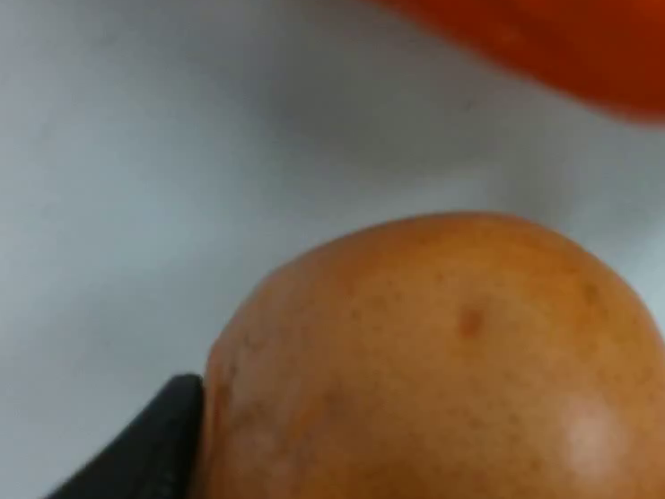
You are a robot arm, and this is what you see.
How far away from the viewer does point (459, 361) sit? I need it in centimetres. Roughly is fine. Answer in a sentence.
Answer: I'd say 8 centimeters.
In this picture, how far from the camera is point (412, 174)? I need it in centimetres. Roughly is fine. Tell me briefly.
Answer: Roughly 13 centimeters.
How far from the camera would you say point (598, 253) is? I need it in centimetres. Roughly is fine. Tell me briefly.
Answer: Approximately 13 centimeters.
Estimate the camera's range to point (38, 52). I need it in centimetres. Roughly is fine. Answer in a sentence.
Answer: That's 13 centimeters.
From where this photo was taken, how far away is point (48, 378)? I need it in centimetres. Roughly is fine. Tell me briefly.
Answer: Maybe 16 centimeters.
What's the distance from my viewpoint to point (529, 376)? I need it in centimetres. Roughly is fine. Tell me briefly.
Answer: 8 centimeters from the camera.
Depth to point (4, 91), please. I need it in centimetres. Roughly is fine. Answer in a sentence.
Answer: Point (4, 91) sits about 13 centimeters away.
